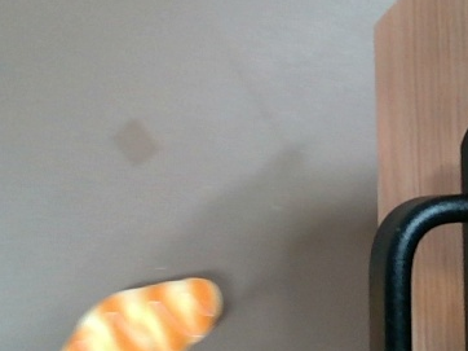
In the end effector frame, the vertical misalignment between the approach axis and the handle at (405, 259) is 4.0 cm up.
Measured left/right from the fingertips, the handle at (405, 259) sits 4.6 cm right.
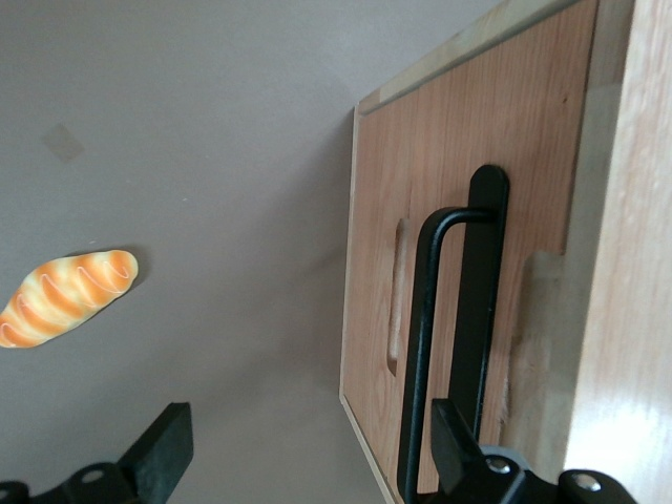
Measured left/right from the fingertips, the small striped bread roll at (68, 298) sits 22.4 cm left.
